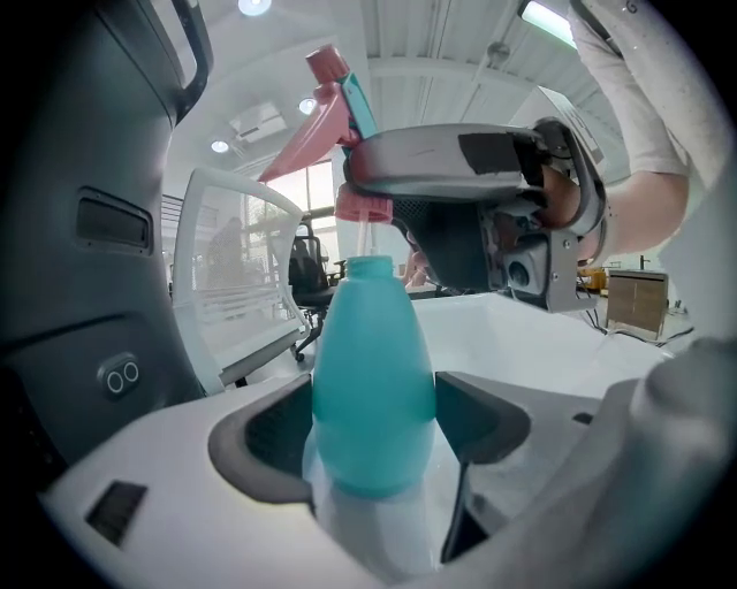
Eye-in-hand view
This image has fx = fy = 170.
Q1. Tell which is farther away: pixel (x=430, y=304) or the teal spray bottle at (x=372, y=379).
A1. Pixel (x=430, y=304)

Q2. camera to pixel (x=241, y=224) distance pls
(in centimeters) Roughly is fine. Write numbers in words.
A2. Forty centimetres

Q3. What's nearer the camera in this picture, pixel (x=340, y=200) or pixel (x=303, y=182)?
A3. Pixel (x=340, y=200)

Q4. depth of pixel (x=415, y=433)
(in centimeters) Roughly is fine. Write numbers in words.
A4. Eight centimetres

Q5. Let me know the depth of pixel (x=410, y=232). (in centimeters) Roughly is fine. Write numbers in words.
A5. Twelve centimetres

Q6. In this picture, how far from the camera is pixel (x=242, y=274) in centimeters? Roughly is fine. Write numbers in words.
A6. Forty-five centimetres

